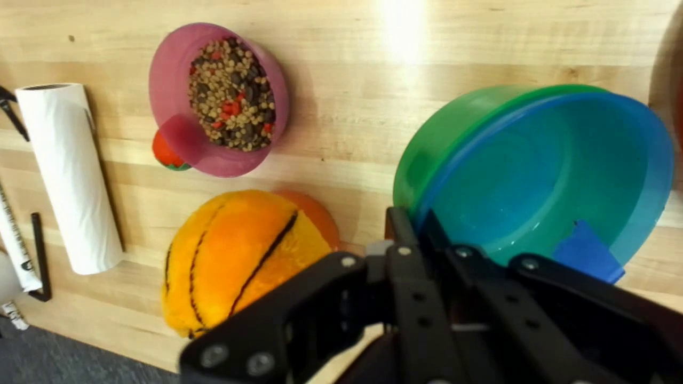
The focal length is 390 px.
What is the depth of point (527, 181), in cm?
21.5
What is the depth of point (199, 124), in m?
0.366
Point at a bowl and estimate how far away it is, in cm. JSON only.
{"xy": [221, 161], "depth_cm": 34.9}
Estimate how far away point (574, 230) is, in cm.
21.1
